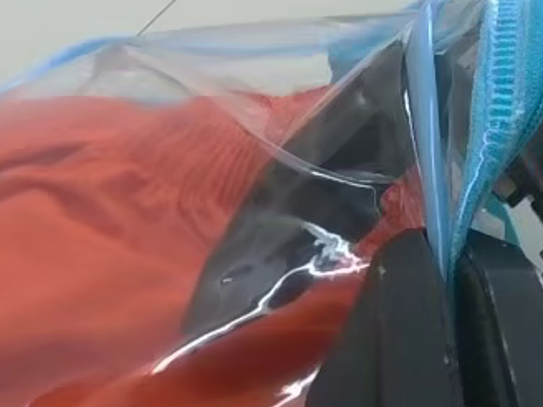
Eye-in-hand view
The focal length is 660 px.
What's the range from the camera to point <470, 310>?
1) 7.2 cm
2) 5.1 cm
1

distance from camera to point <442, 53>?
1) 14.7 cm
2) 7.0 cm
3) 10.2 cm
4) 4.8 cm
3

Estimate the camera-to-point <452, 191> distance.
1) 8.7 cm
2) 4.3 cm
1

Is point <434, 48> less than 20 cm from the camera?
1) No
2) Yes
2

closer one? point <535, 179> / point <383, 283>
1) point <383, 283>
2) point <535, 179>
1

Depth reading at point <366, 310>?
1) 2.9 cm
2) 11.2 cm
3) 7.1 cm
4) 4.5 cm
3

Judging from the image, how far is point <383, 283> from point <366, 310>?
0.3 cm.

